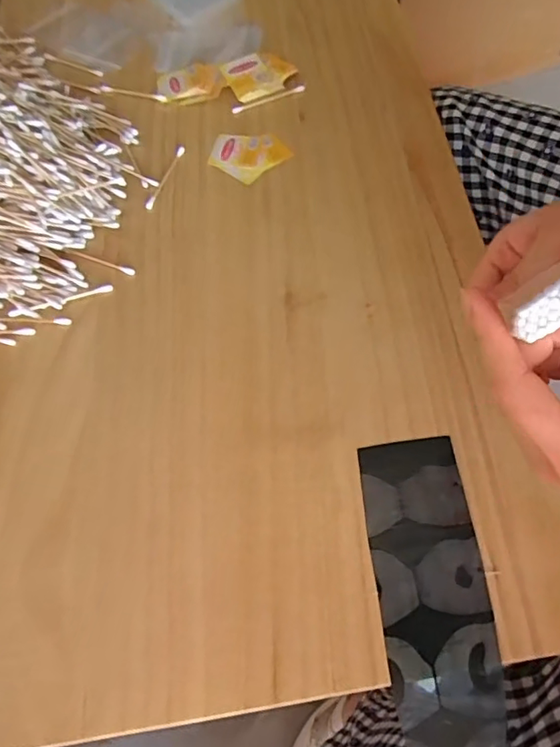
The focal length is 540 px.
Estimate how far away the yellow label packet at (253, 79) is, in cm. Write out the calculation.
Endpoints: (228, 88), (293, 65)
Actual span ≈ 6.7 cm
Span in pixels = √((293 − 228)² + (88 − 65)²) = 69 px
Distance = focal length × actual span / span in pixels = 540 × 6.7 / 69 = 52.4 cm
